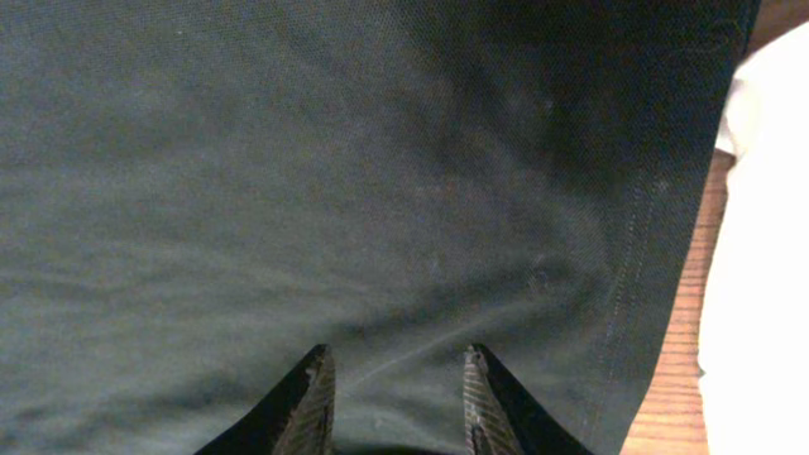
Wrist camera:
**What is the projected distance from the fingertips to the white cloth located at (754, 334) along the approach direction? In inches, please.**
That'd be 1.1 in.

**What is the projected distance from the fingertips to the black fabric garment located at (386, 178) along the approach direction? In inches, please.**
That'd be 2.2 in.

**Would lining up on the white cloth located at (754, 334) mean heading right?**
Yes

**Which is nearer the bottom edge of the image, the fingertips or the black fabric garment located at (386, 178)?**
The fingertips are closer to the bottom edge than the black fabric garment located at (386, 178).

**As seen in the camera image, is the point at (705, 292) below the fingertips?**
No.

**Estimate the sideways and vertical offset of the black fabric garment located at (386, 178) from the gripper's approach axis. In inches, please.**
It's 0.2 in to the left and 1.2 in up.

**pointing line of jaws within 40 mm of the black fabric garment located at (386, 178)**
Yes

